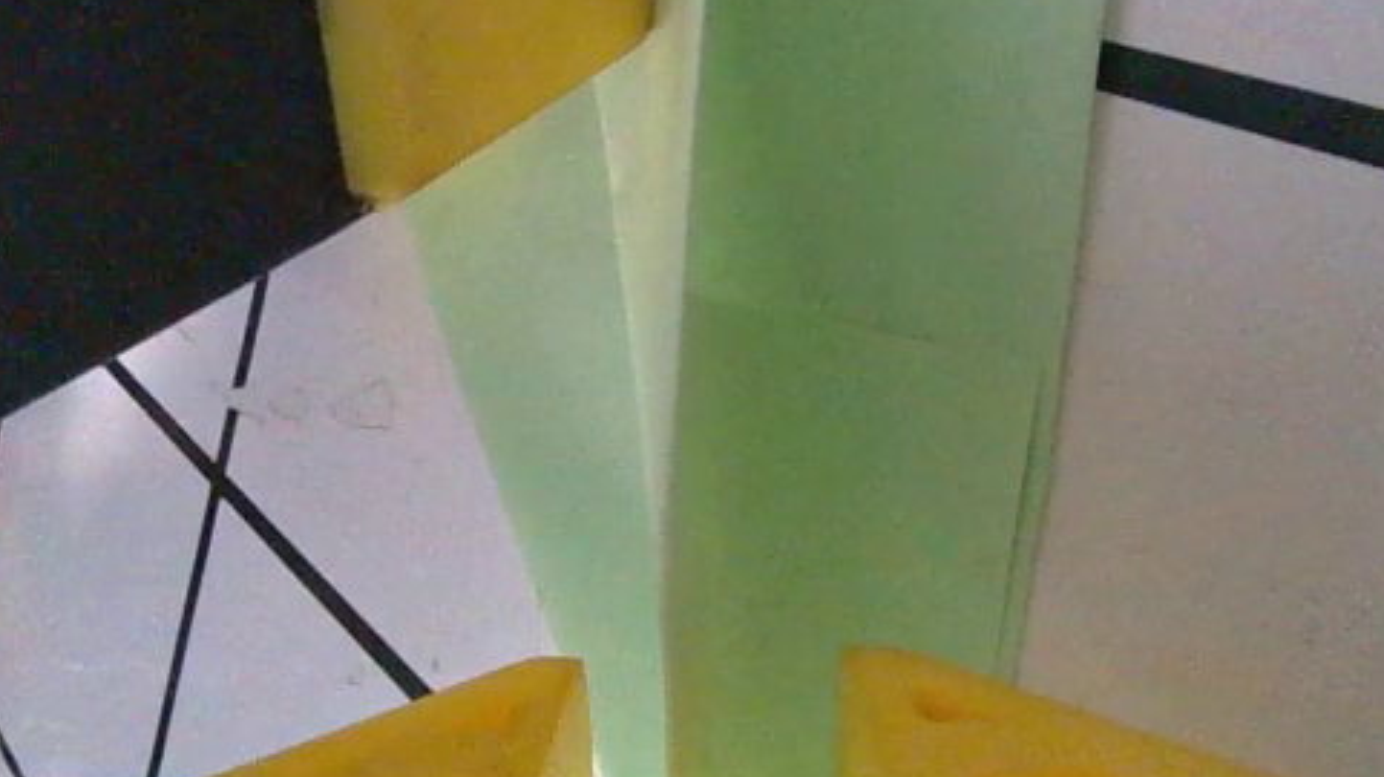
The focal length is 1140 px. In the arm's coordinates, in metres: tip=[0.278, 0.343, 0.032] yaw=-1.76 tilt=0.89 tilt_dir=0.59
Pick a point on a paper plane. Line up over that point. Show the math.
Paper plane: at (896, 165)
Going straight down, the gripper lands at: (843, 673)
Gap right in the image ≈ 0.010 m
Gap up in the image ≈ 0.047 m
Image right, in the arm's axes = (cos(yaw), sin(yaw)) = (cos(-1.76), sin(-1.76)) = (-0.188, -0.982)
Image up, in the arm's axes = (-sin(yaw), cos(yaw)) = (0.982, -0.188)
Move = gap right × image right + gap up × image up = 0.010 × (-0.188, -0.982) + 0.047 × (0.982, -0.188) = (0.044, -0.019) m
New position = tip + move = (0.278, 0.343) + (0.044, -0.019) = (0.322, 0.324) m
Distance to move = √(0.044² + (-0.019)²) = 0.048 m
Lined up before moving (within 0.02 m)? 0.048 ≥ 0.02, so no
